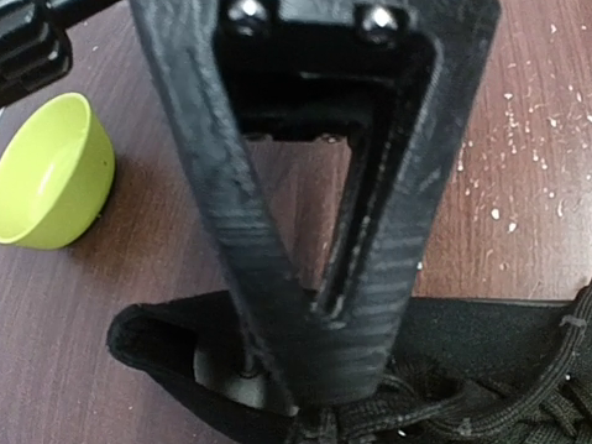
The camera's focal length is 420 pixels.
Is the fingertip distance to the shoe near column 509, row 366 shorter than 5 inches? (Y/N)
Y
